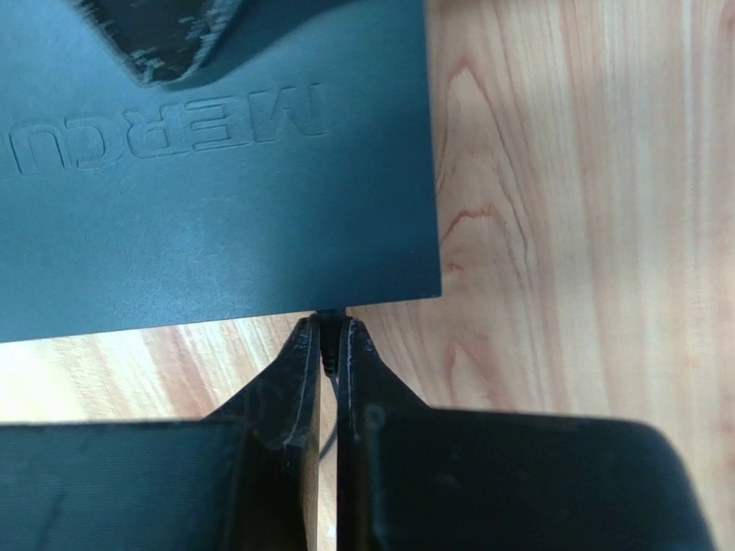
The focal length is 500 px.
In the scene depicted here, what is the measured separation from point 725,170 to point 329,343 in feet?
0.398

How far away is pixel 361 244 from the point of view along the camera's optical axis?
12.4 centimetres

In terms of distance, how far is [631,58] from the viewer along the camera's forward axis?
5.30 inches

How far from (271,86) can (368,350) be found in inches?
2.55

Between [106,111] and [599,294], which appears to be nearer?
[106,111]

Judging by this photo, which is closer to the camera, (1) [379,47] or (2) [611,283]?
(1) [379,47]

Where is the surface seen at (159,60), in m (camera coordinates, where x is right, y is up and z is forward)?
(-0.042, 0.043, 0.096)

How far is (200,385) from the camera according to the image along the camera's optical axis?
0.162 meters

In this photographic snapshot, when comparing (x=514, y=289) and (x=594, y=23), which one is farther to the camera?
(x=514, y=289)

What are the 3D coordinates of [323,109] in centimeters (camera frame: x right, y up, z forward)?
(-1.0, 3.8, 11.4)

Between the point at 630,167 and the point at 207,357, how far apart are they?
140mm

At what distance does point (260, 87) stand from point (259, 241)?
0.036 metres

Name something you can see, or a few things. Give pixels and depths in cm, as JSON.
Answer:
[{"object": "small dark plug", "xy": [334, 314], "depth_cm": 14.1}]

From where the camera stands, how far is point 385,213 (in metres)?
0.123

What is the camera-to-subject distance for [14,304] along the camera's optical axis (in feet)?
0.376

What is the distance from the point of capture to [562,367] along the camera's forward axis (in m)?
0.165

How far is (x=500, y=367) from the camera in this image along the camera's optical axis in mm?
164

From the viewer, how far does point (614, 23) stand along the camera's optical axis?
13.2 centimetres
